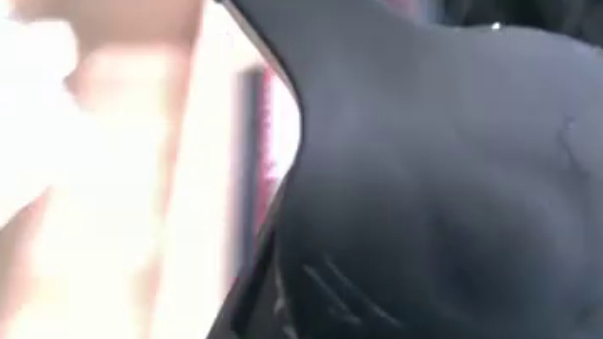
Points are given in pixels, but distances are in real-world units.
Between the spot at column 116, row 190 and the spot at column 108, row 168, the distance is 46 mm.
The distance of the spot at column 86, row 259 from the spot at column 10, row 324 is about 116 mm.
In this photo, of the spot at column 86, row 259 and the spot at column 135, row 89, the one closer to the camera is the spot at column 86, row 259.
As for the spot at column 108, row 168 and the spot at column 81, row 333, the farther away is the spot at column 108, row 168.
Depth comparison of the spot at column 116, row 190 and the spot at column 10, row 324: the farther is the spot at column 116, row 190.
